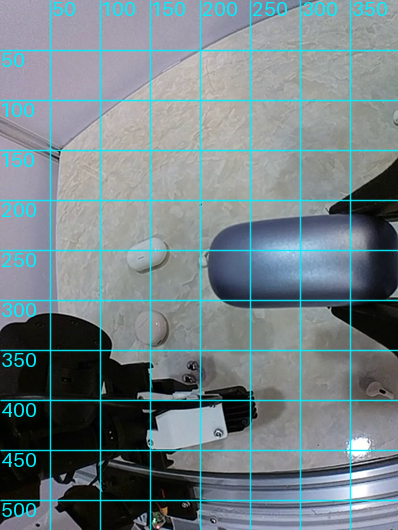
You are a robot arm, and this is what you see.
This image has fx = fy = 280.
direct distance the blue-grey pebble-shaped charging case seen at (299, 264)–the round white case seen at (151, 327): 32 centimeters.
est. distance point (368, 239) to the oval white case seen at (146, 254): 34 centimeters.
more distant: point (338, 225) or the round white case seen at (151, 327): The round white case seen at (151, 327).
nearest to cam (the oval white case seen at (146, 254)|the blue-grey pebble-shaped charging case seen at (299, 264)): The blue-grey pebble-shaped charging case.
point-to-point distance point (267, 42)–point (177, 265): 41 centimeters.
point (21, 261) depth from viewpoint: 52 centimeters.
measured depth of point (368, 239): 7 centimeters.
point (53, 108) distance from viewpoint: 53 centimeters.
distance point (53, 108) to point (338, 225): 69 centimeters.
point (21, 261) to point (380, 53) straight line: 75 centimeters.
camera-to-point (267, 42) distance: 38 centimeters.
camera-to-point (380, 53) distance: 27 centimeters.
